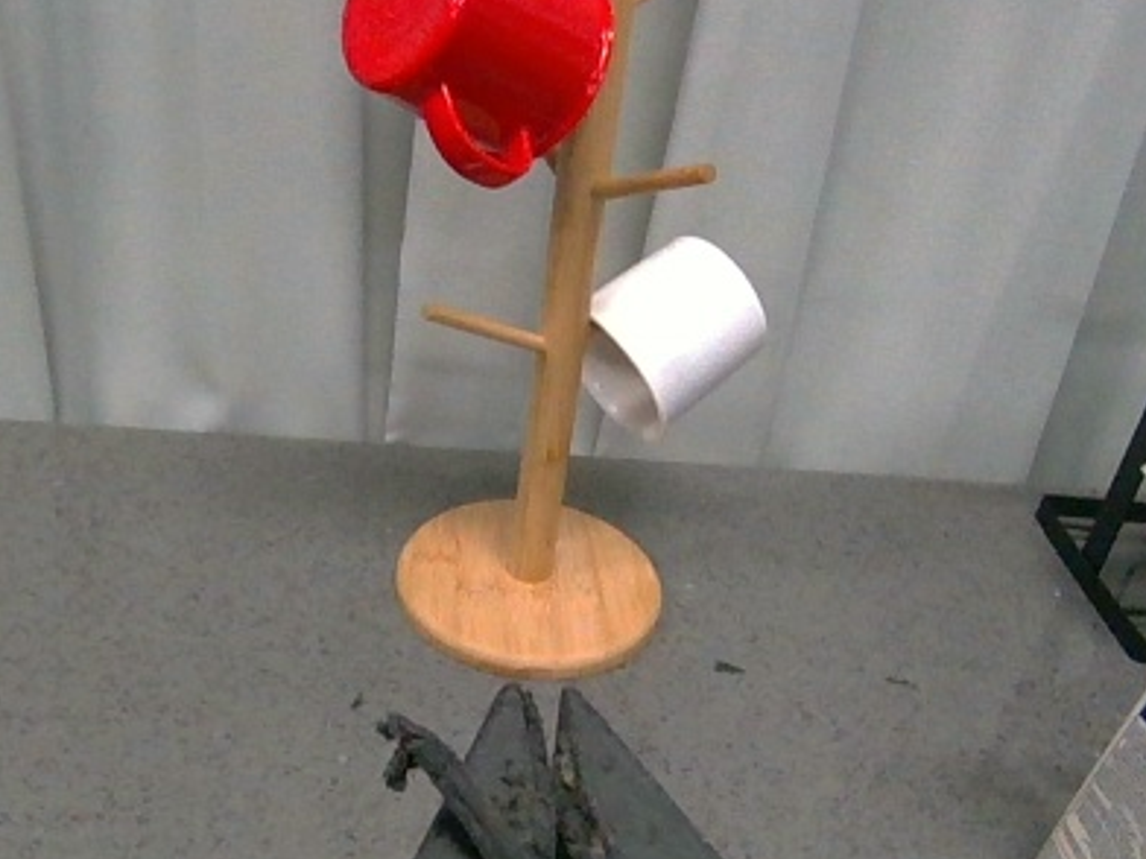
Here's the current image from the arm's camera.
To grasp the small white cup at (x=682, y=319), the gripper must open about 6.3 cm.
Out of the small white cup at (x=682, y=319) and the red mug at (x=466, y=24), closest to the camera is the red mug.
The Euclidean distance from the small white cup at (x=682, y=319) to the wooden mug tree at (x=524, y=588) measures 15.0 cm.
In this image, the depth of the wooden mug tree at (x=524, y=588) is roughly 56.2 cm.
